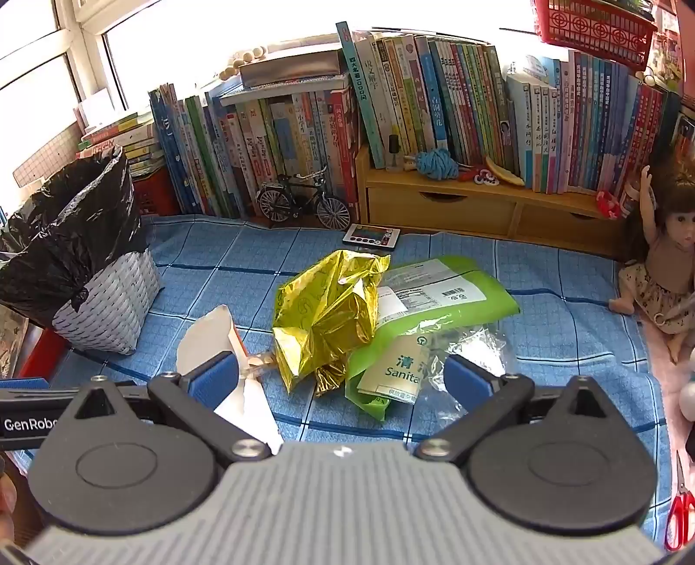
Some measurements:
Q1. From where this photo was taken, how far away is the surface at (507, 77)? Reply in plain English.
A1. Maybe 35 centimeters.

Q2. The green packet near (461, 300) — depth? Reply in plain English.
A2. Close to 32 centimeters.

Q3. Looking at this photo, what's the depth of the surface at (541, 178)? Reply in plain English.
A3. Roughly 40 centimeters.

